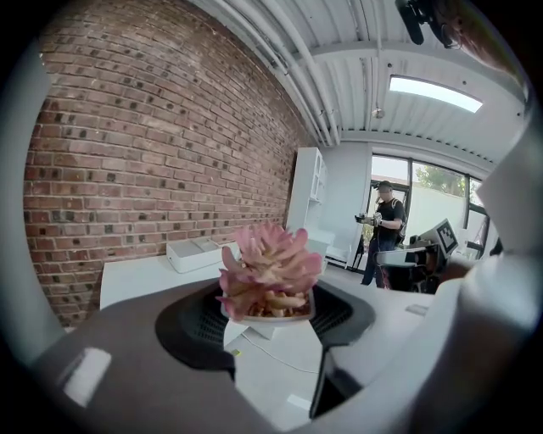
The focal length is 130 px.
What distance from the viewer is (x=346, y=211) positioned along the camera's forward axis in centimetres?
237.8

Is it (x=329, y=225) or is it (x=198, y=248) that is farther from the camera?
(x=329, y=225)

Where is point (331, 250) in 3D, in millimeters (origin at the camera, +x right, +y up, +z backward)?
(827, -466, -1571)

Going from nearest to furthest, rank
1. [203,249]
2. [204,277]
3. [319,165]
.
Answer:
[204,277] → [203,249] → [319,165]

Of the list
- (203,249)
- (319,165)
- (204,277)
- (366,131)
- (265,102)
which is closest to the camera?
(204,277)

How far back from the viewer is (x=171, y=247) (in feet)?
1.838

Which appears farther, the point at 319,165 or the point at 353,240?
the point at 353,240

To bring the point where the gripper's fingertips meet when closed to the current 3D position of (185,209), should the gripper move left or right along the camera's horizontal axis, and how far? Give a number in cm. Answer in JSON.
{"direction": "left", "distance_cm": 49.9}

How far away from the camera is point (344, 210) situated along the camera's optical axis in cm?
239.3

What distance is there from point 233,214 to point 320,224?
83.21 inches

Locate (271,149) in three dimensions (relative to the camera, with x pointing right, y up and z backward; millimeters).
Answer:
(21, 681, -1231)

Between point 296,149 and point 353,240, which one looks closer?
point 296,149

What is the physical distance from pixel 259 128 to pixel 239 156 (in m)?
0.371

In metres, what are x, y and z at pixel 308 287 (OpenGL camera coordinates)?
(0.031, -0.057, -0.090)

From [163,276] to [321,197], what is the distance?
2.491 m

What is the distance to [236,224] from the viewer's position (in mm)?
1049

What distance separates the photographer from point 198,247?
640 millimetres

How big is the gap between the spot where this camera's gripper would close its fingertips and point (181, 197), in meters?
0.751

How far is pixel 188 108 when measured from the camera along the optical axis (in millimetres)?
529

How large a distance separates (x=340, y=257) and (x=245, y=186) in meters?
1.336

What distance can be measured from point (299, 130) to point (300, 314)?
2.137m

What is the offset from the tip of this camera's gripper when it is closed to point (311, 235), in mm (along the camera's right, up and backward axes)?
(594, -225, -1630)

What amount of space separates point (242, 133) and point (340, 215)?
236.6cm

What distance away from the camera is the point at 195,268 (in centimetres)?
55.7

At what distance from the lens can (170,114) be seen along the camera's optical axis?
0.466 metres

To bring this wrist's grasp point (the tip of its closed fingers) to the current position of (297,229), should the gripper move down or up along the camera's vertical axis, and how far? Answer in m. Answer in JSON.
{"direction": "down", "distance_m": 0.126}

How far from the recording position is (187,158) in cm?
61.7
